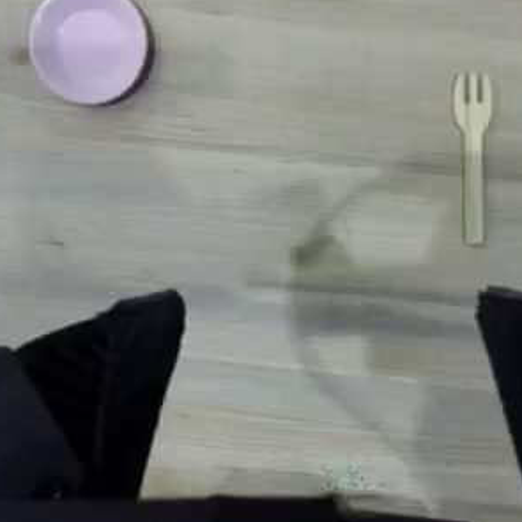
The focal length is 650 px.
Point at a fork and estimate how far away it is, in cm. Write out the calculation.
Pixel: (473, 84)
Opposite edges: (473, 73), (473, 245)
Size in pixels = 245 - 73 = 172 px
Physical size: about 11.4 cm
Depth = focal length * physical size / size in pixels = 650 * 11.4 / 172 = 43.1 cm
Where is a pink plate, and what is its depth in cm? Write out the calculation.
Pixel: (89, 41)
Opposite edges: (30, 43), (149, 43)
Size in pixels = 149 - 30 = 119 px
Physical size: about 8.0 cm
Depth = focal length * physical size / size in pixels = 650 * 8.0 / 119 = 43.7 cm
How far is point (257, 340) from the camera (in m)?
0.45
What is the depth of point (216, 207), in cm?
44.5
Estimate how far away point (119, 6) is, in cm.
42.4
